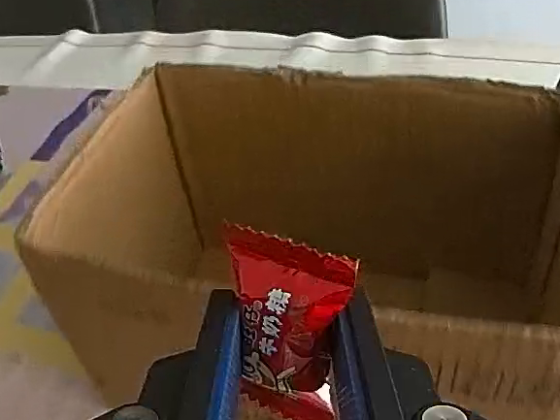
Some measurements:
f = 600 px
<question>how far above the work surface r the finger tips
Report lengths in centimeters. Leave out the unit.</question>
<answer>19.1</answer>
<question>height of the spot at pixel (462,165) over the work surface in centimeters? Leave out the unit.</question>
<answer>10.2</answer>
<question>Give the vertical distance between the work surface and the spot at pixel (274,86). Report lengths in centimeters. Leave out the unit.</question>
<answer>14.2</answer>
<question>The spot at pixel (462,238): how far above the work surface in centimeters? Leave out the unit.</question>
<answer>4.9</answer>
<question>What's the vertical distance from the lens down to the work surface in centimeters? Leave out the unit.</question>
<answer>29.5</answer>
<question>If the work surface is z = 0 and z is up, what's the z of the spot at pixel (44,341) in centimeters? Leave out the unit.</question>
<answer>0.0</answer>
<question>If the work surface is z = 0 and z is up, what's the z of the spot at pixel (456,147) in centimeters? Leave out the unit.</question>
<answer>11.3</answer>
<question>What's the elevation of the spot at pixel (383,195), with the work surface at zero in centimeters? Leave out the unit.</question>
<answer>7.6</answer>
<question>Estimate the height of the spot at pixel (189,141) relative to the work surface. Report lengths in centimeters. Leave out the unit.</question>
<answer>10.2</answer>
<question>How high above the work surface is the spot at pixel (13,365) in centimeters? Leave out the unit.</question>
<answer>0.0</answer>
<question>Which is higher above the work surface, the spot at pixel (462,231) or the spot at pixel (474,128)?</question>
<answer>spot at pixel (474,128)</answer>
